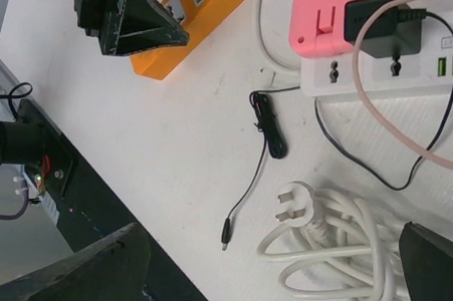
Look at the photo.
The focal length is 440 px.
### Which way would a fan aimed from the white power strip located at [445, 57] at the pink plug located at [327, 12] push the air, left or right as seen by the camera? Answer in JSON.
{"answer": "left"}

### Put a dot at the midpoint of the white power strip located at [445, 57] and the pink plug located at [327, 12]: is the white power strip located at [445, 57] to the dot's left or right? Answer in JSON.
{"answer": "right"}

